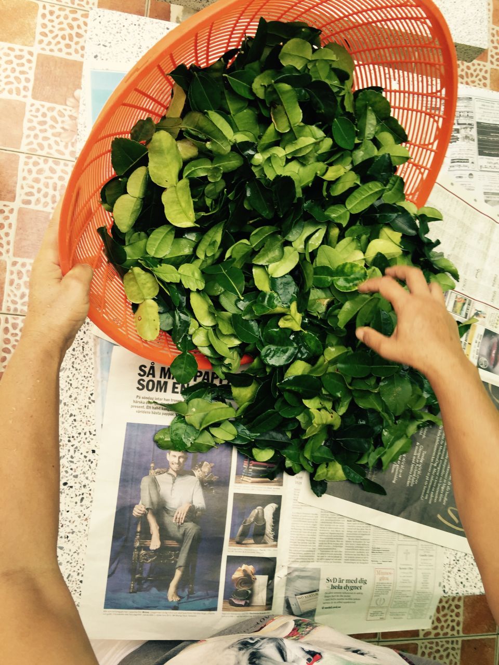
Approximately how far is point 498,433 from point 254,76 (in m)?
0.44

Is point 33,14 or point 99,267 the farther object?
point 33,14

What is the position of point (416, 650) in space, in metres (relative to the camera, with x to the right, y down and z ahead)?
(0.29, 0.56, 0.85)

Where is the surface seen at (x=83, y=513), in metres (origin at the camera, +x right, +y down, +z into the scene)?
(-0.23, 0.25, 0.68)

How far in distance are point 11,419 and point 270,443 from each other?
32 cm

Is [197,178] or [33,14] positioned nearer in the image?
[197,178]

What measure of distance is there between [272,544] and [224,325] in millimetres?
351

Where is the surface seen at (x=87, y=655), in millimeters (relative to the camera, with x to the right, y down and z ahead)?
(-140, 279, 420)

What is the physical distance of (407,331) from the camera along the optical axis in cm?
45

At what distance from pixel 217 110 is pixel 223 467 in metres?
0.47

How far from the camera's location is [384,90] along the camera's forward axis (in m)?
0.62

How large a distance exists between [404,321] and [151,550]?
1.59ft

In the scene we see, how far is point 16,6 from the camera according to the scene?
0.74 m

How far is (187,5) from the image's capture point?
28.3 inches

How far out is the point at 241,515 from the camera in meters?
0.71

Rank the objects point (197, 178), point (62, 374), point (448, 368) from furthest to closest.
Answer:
point (62, 374), point (197, 178), point (448, 368)

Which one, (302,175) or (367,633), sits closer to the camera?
(302,175)

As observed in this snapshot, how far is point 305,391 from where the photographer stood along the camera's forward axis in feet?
1.93

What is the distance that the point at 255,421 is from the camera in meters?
0.63

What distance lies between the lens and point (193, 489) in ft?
2.29

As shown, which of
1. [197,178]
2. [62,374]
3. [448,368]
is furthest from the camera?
[62,374]

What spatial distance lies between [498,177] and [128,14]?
0.62m

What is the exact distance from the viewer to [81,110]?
2.28 feet
